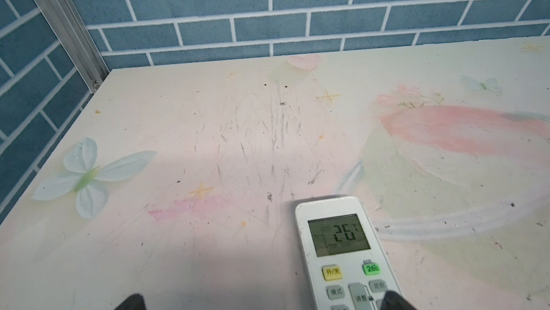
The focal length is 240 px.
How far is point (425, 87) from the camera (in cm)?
31.0
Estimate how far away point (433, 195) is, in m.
0.209
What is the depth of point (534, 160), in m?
0.227
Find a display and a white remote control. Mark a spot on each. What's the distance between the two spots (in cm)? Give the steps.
Display: at (337, 234), depth ≈ 17.6 cm
White remote control: at (346, 262), depth ≈ 16.3 cm
Difference in the image plane ≈ 1.4 cm
Depth difference = 17.6 − 16.3 = 1.3 cm
Straight-line distance = √(difference in the image plane² + depth difference²) = √(1.4² + 1.3²) = 1.9 cm
